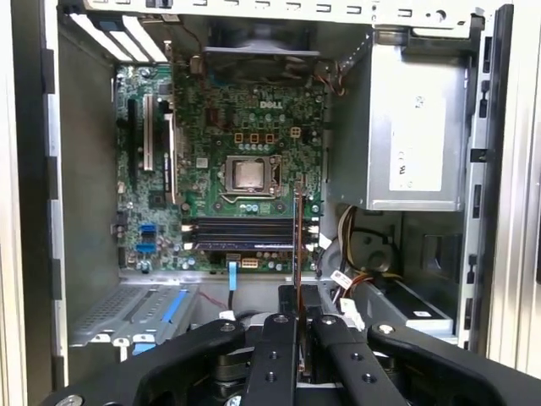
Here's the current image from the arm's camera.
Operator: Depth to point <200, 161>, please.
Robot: about 0.400 m
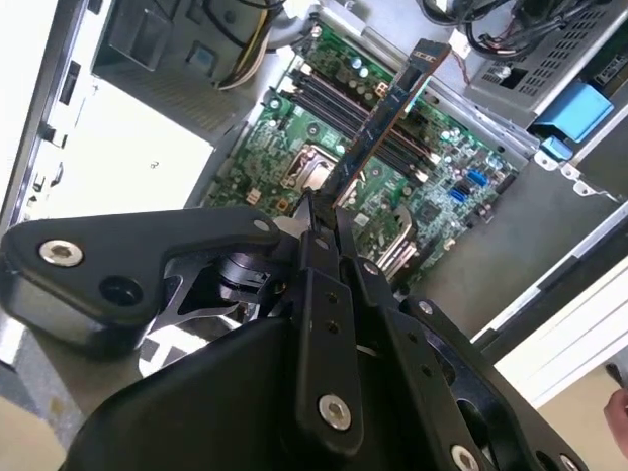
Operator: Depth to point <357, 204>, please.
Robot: about 0.421 m
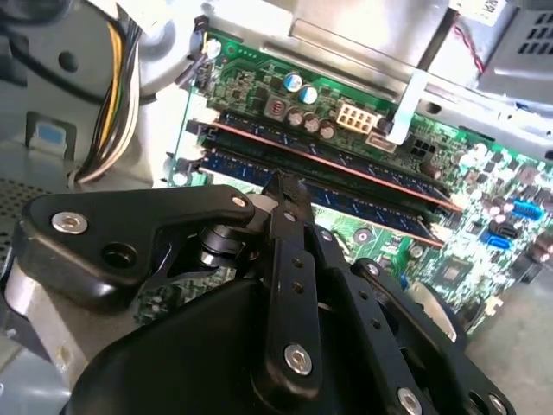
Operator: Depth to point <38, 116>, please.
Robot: about 0.188 m
